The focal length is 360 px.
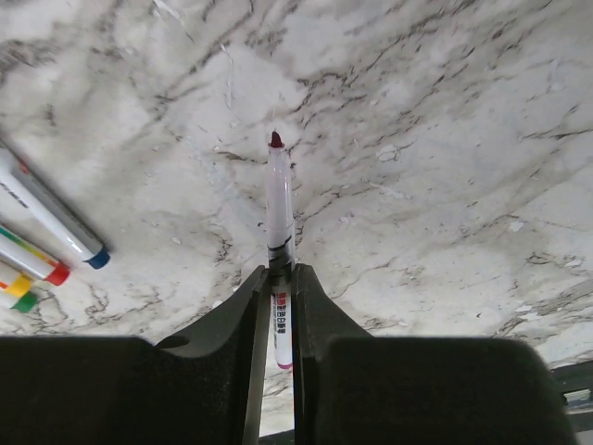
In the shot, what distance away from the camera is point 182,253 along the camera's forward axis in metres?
0.170

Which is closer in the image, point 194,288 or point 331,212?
point 331,212

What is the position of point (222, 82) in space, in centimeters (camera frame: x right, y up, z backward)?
(-2.5, 4.7, -11.9)

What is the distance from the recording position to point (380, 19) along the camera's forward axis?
0.352ft

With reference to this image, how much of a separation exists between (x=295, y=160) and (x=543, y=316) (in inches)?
6.88

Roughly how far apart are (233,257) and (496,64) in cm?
12.9

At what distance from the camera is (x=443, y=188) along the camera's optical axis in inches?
5.81

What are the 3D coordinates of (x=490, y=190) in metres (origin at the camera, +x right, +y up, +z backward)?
(0.078, 0.015, -0.148)

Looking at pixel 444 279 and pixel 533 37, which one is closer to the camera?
pixel 533 37

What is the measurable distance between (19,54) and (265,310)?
0.365 feet

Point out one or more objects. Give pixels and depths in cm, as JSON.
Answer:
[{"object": "marble table", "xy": [446, 139], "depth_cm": 13.3}, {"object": "pen", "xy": [280, 195], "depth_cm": 11.9}]

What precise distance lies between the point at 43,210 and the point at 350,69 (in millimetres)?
128

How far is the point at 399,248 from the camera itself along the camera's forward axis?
0.169 meters

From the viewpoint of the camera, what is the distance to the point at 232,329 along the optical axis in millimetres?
82

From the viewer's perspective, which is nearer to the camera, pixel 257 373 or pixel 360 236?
pixel 257 373

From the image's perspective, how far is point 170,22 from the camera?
4.21 inches

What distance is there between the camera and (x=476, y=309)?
200 millimetres

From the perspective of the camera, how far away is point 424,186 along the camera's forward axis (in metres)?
0.147
